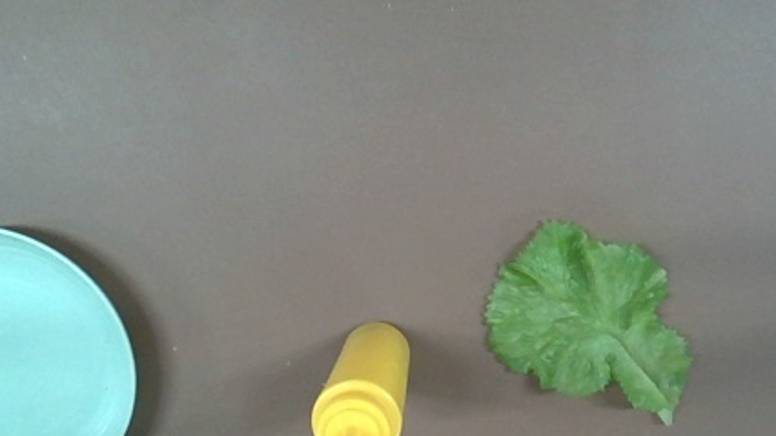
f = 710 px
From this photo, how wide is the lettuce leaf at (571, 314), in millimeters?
Roughly 145 mm

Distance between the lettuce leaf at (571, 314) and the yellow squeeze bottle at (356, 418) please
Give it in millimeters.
Roughly 197 mm

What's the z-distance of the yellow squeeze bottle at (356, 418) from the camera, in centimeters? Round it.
Roughly 36 cm

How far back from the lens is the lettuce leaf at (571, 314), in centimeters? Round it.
Roughly 49 cm

